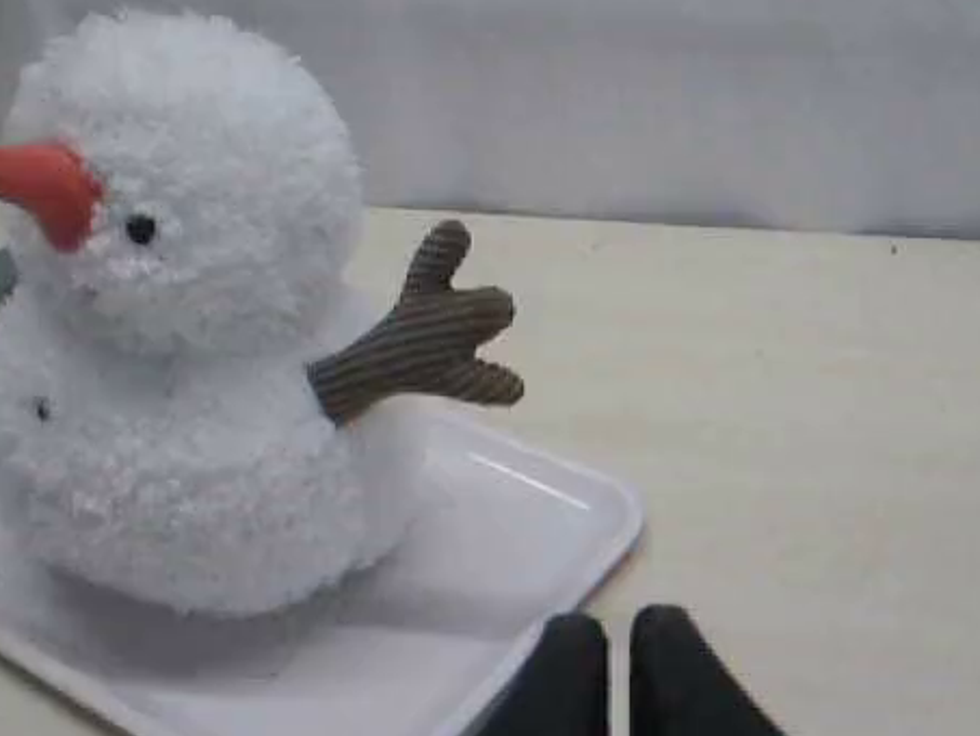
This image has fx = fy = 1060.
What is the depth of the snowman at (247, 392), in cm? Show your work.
Physical size ≈ 17.1 cm
Opposite edges: (4, 146), (393, 540)
Apparent size = √((393 − 4)² + (540 − 146)²) = 554 px
Distance = focal length × physical size / apparent size = 1060 × 17.1 / 554 = 32.7 cm
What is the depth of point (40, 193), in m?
0.291
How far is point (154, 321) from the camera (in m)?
0.319
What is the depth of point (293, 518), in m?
0.335
